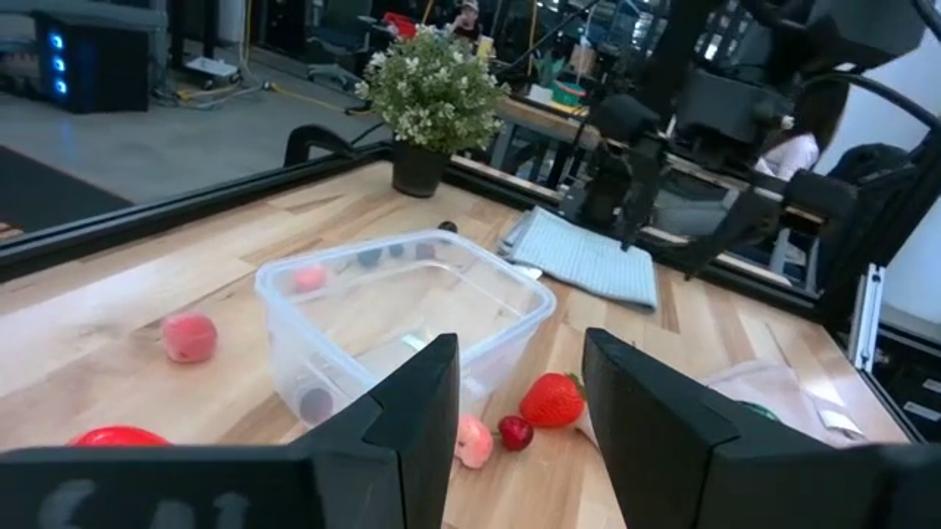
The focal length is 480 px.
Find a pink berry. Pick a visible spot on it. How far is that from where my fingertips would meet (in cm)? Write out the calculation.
Where the fingertips would meet: pixel (519, 351), depth ≈ 11.0 cm
Pink berry: pixel (191, 337), depth ≈ 29.2 cm
Ahead = object depth - fingertip depth = 29.2 - 11.0 = 18.2 cm
Right of the fingertips ≈ -18.5 cm
Down from the fingertips ≈ 2.3 cm
Straight-line distance = √(ahead² + right² + down²) = √(18.2² + (-18.5)² + 2.3²) = 26.1 cm
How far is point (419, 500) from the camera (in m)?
0.068
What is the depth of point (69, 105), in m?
2.696
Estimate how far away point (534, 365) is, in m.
0.402
